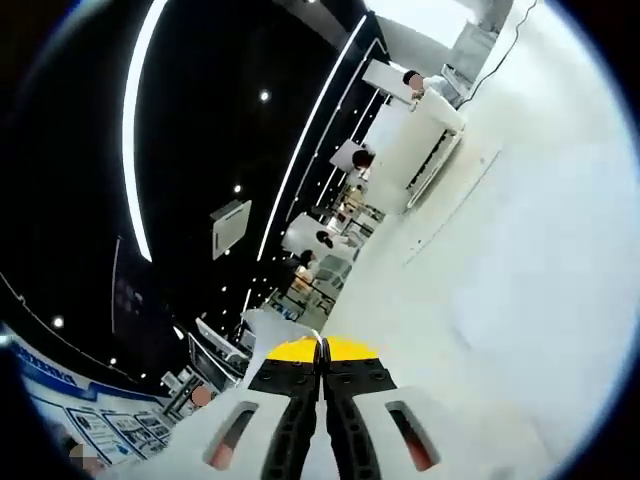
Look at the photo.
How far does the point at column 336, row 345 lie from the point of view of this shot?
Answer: Maybe 99 mm.
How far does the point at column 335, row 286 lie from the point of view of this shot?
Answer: Maybe 3534 mm.
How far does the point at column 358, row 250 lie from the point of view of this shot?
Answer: Maybe 3112 mm.
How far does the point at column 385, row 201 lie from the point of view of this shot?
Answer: Maybe 630 mm.
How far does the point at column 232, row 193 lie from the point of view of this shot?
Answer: Maybe 3298 mm.
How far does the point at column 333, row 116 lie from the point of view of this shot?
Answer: Maybe 4632 mm.
